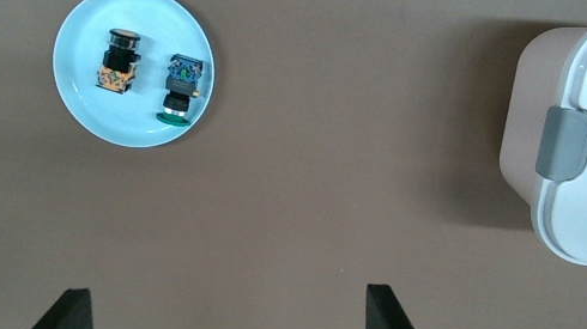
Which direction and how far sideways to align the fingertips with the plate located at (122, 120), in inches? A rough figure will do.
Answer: Looks like 6 inches to the left.
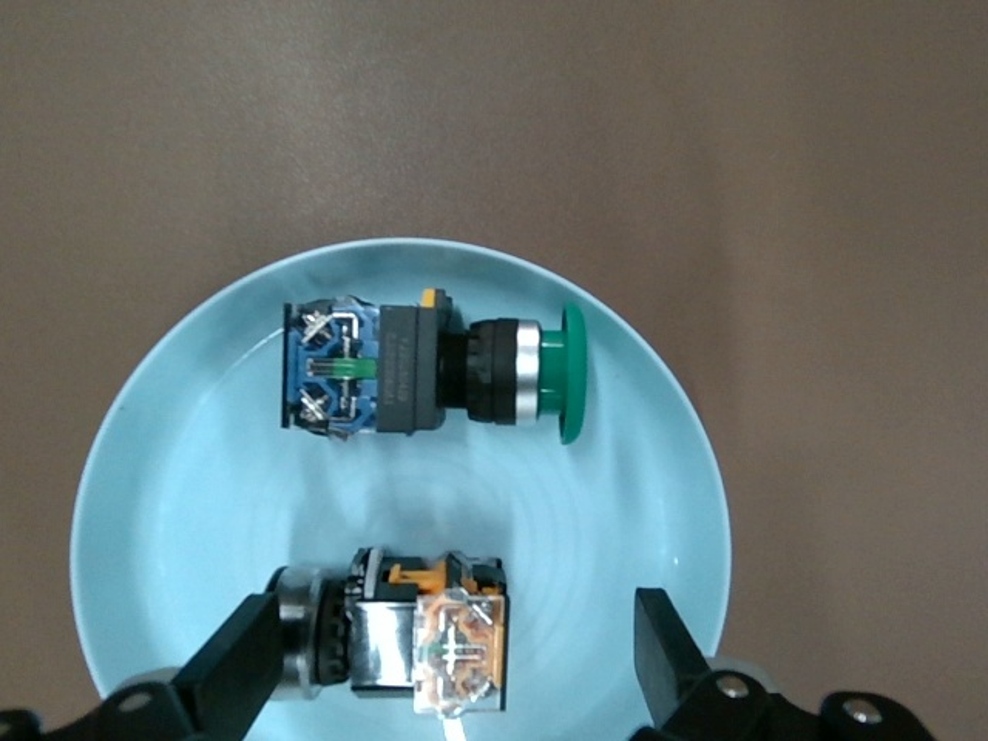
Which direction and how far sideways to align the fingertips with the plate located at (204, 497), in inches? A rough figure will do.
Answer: Looks like 3 inches to the left.
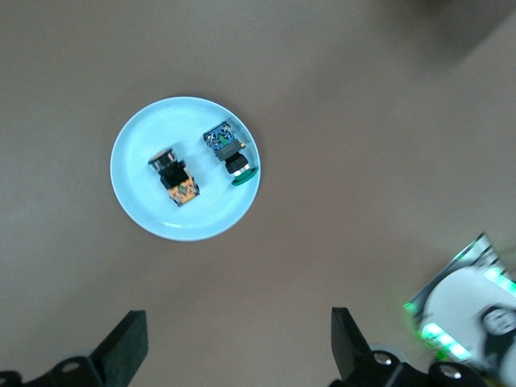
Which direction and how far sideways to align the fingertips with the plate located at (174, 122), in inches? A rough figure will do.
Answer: Looks like 4 inches to the left.
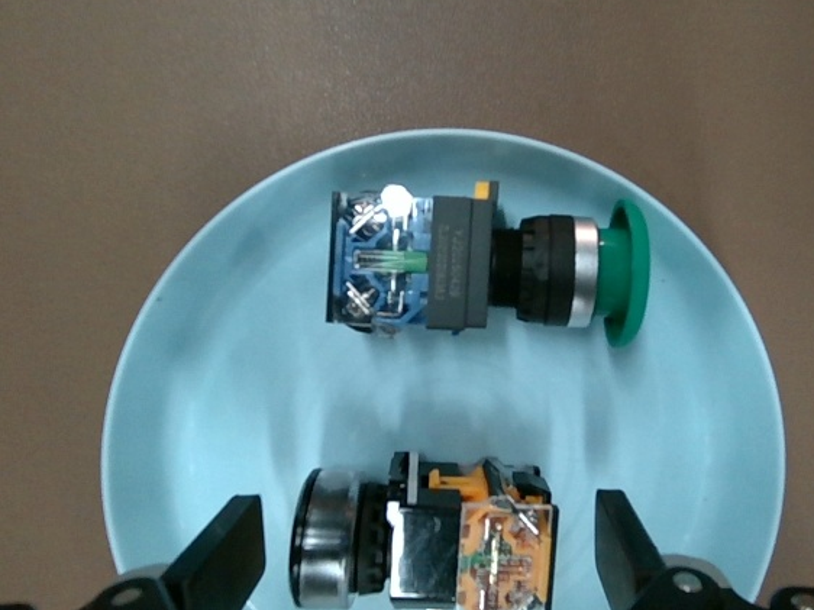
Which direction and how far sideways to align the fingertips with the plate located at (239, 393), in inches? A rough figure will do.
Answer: Looks like 2 inches to the left.
